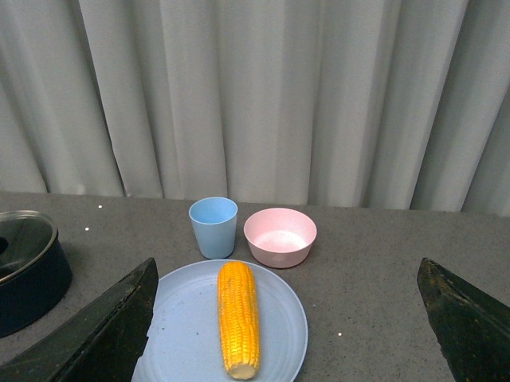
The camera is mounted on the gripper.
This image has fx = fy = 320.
### How far laterally do the gripper fingers have to travel to be aligned with the corn located at (240, 317)?
Left: 0.027 m.

### What lateral offset separates the plate located at (187, 335) from the gripper's fingertips?
Left: 0.095 m.

### Is the plate located at (187, 335) still farther away than 0.1 m along the line the tool tip is pointing? Return a boolean.
True

### Forward distance along the gripper's axis, fingertips to the corn located at (240, 317)?
0.175 m.

